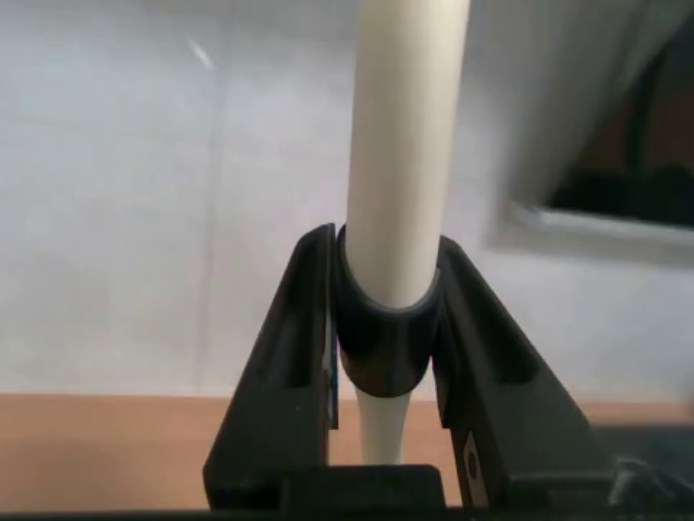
Operator: distance from pixel 678,426 to pixel 683,372 (m)? A rough figure will do. Return JSON.
Robot: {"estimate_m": 0.12}
Operator: Now find how far pixel 542,22 is from pixel 649,361. Answer in m. A rough figure will do. Return JSON.
Robot: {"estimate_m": 0.76}
Operator: At what distance from the camera does pixel 187,348 appear (m)? A rough figure will do. Return JSON.
Robot: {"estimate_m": 0.72}
Operator: Pixel 187,348 and pixel 61,194: distance (m)? A rough figure will do. Return JSON.
Robot: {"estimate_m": 0.28}
Operator: Which one is less deep in the scene, pixel 678,426 or pixel 61,194? Return JSON.
Robot: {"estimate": "pixel 61,194"}
